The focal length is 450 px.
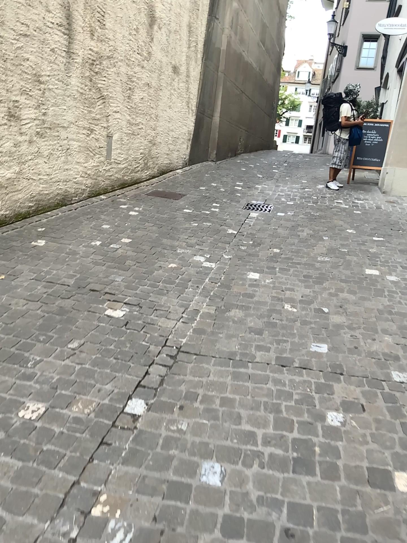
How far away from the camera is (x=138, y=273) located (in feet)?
11.6

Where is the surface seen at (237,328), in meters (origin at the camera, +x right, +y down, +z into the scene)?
(0.22, 0.40, 2.85)

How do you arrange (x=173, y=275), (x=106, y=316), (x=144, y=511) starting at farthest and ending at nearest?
(x=173, y=275)
(x=106, y=316)
(x=144, y=511)

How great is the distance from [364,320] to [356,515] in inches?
64.3

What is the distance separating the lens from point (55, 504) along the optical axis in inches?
61.0

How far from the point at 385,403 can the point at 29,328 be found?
76.1 inches

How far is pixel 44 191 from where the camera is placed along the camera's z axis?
4621 mm

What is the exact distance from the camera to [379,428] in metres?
2.00

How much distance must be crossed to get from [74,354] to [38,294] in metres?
0.77

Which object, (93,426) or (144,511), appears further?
(93,426)

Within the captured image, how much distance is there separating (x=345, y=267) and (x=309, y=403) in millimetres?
2089

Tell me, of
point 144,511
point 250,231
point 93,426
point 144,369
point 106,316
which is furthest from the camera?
point 250,231

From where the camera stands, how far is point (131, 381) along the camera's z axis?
7.32 ft

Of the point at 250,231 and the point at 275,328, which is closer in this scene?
the point at 275,328

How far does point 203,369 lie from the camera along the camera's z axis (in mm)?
2395

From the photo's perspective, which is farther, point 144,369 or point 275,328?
point 275,328

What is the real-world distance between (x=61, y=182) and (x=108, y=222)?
2.41ft

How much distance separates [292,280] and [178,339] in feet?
4.42

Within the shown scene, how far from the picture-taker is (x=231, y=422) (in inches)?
78.5

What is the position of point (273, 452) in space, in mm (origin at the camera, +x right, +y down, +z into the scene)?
(286, 753, 1833)

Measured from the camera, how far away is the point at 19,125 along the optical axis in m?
4.14

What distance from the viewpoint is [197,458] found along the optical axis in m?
1.78

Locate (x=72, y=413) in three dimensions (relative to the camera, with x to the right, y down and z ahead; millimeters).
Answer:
(-567, 643, 1968)
